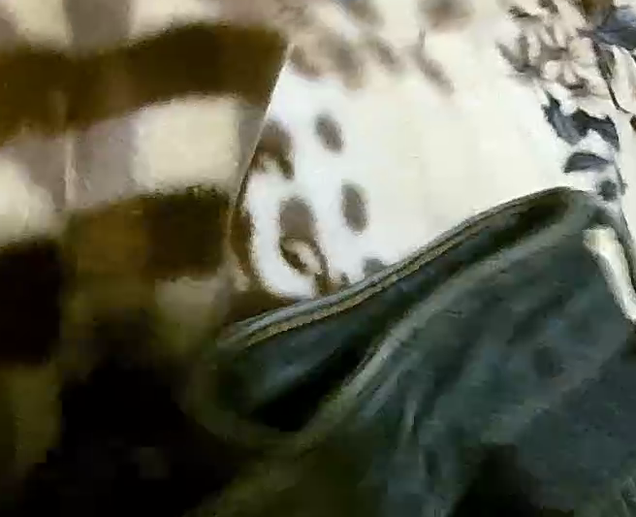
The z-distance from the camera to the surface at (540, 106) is 26.6 centimeters.
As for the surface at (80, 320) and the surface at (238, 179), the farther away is the surface at (238, 179).
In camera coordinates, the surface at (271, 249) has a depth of 15.1 centimeters.
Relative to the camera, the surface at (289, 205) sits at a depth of 15.9 centimeters.
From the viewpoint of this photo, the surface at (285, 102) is 16.9 centimeters away.
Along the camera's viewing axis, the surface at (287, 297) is 15.0 centimeters out.
